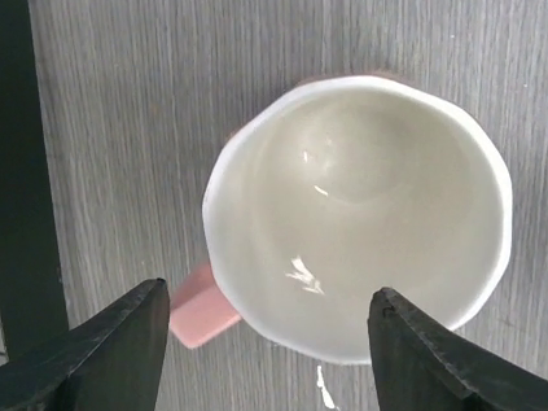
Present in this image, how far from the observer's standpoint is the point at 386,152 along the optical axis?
252mm

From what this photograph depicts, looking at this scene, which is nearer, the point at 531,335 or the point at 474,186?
the point at 474,186

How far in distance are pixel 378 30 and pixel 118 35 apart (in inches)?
4.55

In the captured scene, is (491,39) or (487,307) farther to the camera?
(487,307)

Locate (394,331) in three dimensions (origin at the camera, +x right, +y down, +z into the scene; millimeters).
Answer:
(26, 27, 117)

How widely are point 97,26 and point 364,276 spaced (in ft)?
0.544

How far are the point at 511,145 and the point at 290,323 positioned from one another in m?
0.144

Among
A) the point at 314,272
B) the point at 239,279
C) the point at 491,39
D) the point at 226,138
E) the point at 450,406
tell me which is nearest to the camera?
the point at 450,406

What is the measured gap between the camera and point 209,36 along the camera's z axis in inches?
9.88

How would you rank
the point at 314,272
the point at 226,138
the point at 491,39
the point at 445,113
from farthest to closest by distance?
the point at 226,138 → the point at 491,39 → the point at 314,272 → the point at 445,113

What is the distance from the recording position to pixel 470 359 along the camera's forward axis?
93mm

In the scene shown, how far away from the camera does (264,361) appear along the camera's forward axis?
0.295m

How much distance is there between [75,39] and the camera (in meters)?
0.259

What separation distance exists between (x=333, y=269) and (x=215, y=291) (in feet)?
0.142

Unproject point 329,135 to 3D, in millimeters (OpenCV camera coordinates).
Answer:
(25, -31, 253)

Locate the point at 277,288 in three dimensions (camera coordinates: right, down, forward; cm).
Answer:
(0.1, 2.5, 16.7)

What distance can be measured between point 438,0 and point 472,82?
0.037 m

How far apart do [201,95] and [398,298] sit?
15.8 cm

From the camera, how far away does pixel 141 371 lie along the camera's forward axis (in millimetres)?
121

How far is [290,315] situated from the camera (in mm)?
163

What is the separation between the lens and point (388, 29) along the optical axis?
0.240m

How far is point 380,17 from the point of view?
239 mm

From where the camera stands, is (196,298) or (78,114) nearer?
(196,298)
